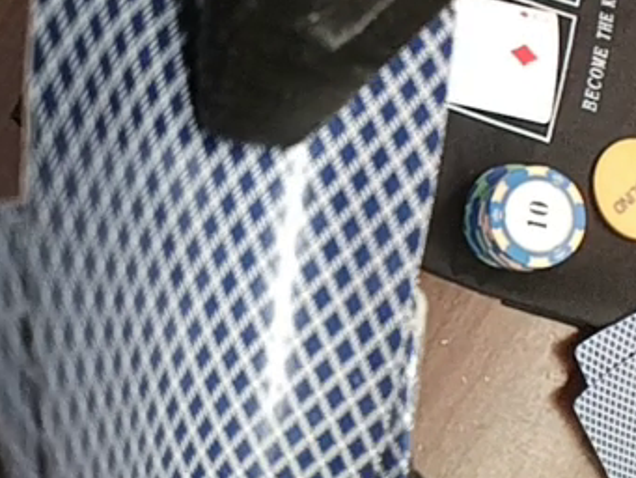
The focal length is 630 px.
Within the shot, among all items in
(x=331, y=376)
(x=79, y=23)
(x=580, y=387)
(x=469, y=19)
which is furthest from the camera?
(x=469, y=19)

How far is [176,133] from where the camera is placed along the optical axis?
0.07 m

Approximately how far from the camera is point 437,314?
10.78 inches

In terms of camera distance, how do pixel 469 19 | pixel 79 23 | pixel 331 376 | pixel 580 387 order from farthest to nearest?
pixel 469 19, pixel 580 387, pixel 331 376, pixel 79 23

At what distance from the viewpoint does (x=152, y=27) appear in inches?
2.41

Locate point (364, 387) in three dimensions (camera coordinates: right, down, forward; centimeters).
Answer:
(0.6, 1.8, 7.7)

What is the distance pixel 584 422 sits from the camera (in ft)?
0.81

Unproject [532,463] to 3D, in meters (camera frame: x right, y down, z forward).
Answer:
(0.098, 0.102, 0.262)

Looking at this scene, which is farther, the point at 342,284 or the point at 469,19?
the point at 469,19

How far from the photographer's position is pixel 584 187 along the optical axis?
0.898 feet

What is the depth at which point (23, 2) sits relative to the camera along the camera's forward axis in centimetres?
30.8

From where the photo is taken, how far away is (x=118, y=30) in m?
0.06

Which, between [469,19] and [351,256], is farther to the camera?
[469,19]

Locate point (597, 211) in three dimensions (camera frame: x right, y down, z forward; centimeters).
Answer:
(12.9, -1.0, 27.1)

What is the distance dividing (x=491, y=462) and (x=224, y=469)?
0.735 ft

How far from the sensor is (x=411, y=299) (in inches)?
3.06

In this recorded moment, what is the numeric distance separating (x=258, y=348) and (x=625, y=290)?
24.1 cm

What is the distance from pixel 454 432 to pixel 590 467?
69 millimetres

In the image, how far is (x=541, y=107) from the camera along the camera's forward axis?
0.915 ft

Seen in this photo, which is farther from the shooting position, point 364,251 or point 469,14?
point 469,14

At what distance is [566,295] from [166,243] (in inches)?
9.38

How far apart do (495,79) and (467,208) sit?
66 mm
